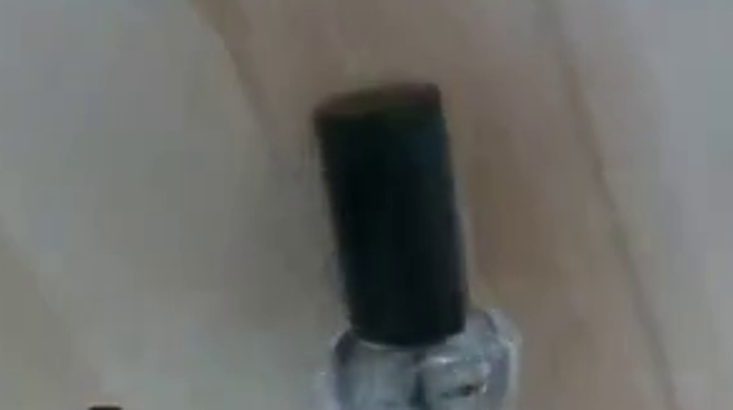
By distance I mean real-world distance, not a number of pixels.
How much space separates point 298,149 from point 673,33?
4.9 centimetres

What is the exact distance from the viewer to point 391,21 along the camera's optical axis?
4.25 inches

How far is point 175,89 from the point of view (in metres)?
0.106

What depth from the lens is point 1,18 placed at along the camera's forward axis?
10.0 cm

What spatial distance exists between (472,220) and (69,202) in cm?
5.5

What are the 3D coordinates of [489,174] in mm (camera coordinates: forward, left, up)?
(115, -16, 4)

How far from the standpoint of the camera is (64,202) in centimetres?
10.7

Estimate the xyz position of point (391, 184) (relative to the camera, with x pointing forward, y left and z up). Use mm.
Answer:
(105, -3, 2)

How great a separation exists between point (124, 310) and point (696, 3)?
0.084 meters

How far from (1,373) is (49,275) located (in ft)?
0.058

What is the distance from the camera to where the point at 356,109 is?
106mm

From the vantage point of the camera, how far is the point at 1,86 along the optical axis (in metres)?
0.102

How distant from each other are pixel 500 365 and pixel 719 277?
0.033 meters

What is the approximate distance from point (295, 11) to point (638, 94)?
0.150ft

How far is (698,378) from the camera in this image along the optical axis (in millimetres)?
129

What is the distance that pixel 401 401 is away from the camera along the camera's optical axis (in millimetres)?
115

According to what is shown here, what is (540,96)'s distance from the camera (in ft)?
0.373

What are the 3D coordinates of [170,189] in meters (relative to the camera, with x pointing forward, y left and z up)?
(0.109, 0.027, 0.002)
